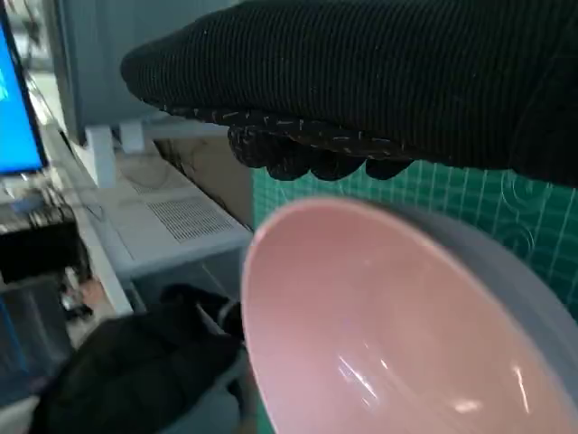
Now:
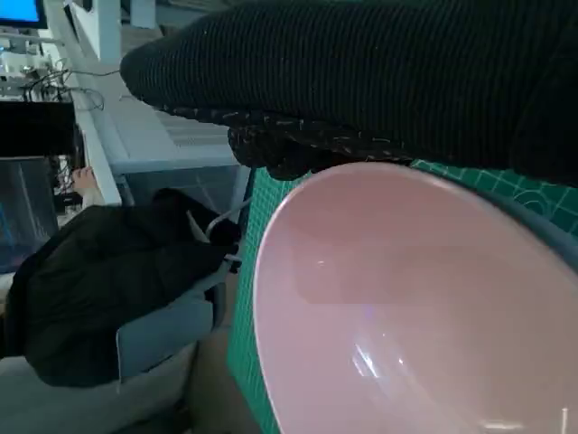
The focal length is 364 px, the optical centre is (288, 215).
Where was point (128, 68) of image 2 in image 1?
on the gripper
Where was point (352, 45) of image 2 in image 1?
on the gripper
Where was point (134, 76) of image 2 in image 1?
on the gripper
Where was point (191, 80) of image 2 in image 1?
on the gripper
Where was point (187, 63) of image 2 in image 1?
on the gripper
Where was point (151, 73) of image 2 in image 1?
on the gripper
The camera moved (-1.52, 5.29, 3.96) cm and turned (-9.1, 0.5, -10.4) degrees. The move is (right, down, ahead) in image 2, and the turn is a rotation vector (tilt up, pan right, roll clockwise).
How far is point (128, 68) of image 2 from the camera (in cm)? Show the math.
In image 1: it moves with the camera, so can't triangulate
Depth by eye ≈ 8.2 cm
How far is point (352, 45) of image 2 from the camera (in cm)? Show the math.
In image 1: it moves with the camera, so can't triangulate
Depth by eye ≈ 5.7 cm
